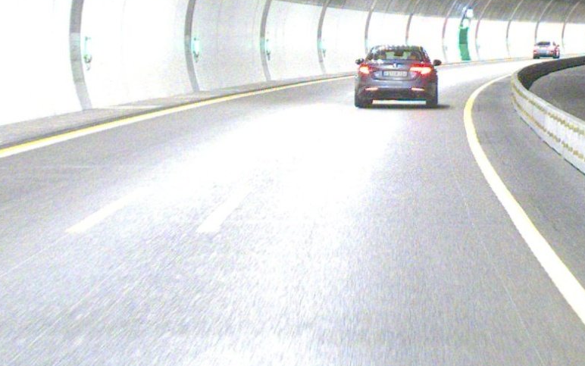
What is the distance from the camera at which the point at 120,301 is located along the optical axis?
48.7ft

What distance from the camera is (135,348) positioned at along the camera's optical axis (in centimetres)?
1288

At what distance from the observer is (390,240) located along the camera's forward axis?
19406 mm

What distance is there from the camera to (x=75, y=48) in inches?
2030

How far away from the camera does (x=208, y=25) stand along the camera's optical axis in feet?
241

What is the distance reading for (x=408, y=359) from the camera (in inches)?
483

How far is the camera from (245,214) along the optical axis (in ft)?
73.2

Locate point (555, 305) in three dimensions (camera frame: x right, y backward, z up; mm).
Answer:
(1494, -14793, -692)

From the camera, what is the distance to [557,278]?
16301 mm

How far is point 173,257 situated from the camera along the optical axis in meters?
17.8

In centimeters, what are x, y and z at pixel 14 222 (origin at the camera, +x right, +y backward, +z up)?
(-226, -2123, -31)
